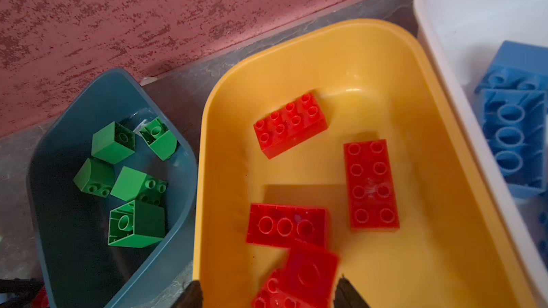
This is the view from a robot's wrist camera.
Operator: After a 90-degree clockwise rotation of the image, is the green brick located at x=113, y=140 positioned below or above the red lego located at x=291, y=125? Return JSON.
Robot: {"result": "above"}
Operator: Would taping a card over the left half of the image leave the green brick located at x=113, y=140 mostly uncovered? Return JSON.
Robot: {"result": "no"}
